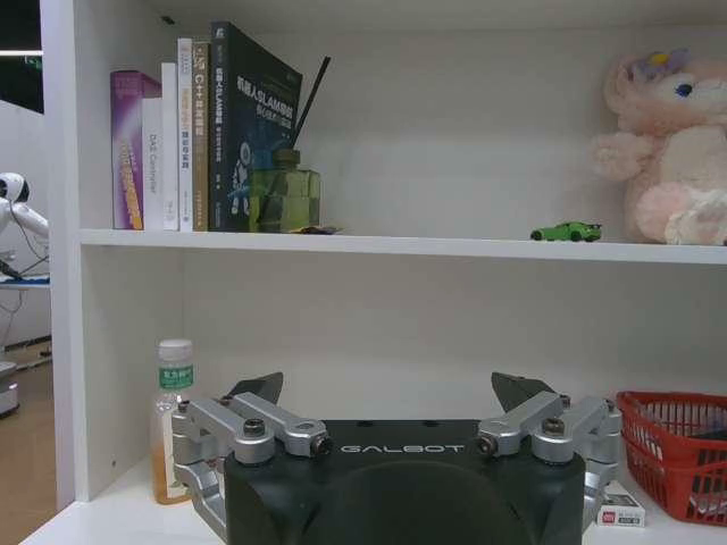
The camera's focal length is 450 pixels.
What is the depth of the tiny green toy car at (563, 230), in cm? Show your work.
Real size ≈ 7.9 cm
Edges: (532, 230), (601, 232)
Apparent size = √((601 − 532)² + (232 − 230)²) = 69 px
Depth = focal length × real size / apparent size = 450 × 7.9 / 69 = 51.5 cm
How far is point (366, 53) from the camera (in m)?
0.704
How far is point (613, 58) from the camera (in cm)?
66.3
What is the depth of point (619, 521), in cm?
54.5
